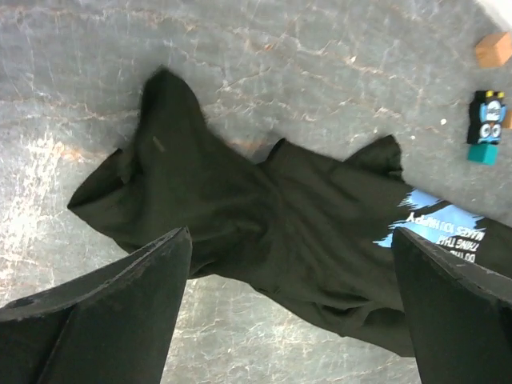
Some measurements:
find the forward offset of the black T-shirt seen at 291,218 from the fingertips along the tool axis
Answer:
105 mm
